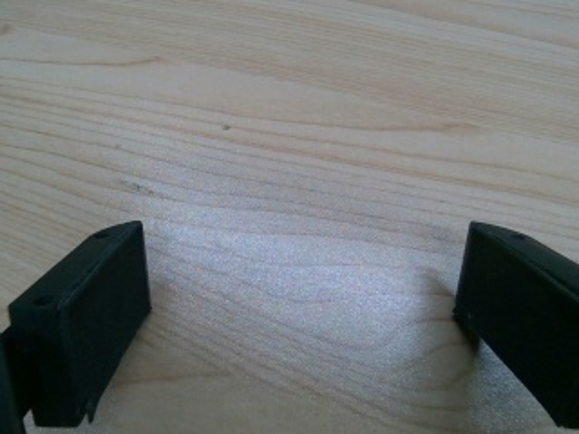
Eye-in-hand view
1. Could you tell me how far apart pixel (223, 297) and pixel (360, 203) really are? Measure in mm. Return JSON.
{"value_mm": 49}
2. At what distance from the camera does pixel (456, 40) appear? Measure in mm. Return JSON.
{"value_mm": 157}
3. Guess how far pixel (371, 360) is from the lens. Measure in mm. Return JSON.
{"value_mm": 99}
4. Looking at this photo, what's the depth of pixel (223, 297)? Measure in mm. Return JSON.
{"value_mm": 104}
5. Taking pixel (360, 203) as the closer one, how much farther is pixel (574, 53)? Measure in mm. Return JSON.
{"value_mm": 37}
6. Can you estimate how far pixel (574, 53) is from pixel (371, 360)? Measure in mm. Return JSON.
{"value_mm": 146}
